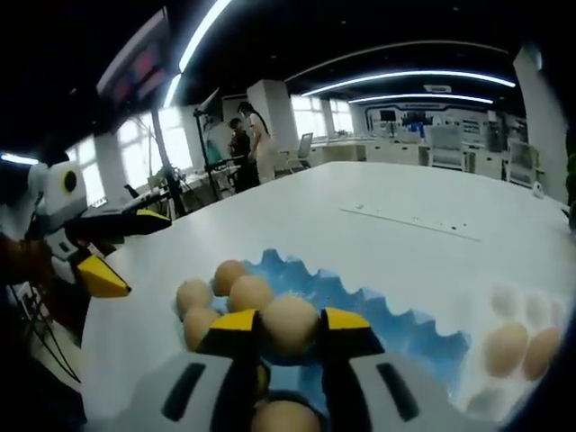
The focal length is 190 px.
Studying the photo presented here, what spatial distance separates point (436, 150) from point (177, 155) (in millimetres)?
4739

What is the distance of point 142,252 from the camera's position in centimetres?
36.4

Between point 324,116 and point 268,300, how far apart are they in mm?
6332

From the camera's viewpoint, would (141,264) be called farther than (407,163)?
No

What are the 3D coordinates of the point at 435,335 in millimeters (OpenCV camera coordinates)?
(107, 83, 89)

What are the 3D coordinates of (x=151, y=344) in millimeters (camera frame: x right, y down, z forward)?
(-157, 138, 136)

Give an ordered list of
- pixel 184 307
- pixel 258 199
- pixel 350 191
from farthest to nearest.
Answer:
pixel 258 199
pixel 350 191
pixel 184 307

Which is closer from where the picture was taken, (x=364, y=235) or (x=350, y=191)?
(x=364, y=235)

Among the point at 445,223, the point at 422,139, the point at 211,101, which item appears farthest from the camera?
the point at 422,139

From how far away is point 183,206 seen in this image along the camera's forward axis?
75.3cm

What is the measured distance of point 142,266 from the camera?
0.30 metres

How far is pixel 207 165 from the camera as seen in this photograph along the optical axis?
1.63 m

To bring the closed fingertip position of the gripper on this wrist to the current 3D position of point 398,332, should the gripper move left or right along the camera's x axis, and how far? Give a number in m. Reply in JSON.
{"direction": "right", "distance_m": 0.070}

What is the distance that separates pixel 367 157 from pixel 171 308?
104.57 inches

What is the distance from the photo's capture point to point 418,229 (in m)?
0.26

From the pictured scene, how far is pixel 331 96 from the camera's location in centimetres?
512.6

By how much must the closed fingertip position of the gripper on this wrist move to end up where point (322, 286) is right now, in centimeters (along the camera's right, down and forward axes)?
(1.8, 0.3, 3.6)

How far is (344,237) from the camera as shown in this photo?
290 mm

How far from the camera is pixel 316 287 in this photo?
167 millimetres

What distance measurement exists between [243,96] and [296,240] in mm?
5247

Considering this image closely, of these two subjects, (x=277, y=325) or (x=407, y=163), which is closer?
(x=277, y=325)

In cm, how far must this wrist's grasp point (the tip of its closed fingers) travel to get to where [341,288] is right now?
4.7

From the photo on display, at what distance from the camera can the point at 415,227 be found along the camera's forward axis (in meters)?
0.27

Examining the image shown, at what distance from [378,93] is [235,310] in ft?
22.64

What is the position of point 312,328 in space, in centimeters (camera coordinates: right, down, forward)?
(1.4, 6.6, 10.3)

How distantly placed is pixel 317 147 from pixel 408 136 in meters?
1.49

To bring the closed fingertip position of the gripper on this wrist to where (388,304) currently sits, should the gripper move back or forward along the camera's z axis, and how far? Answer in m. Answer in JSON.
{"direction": "forward", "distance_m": 0.027}
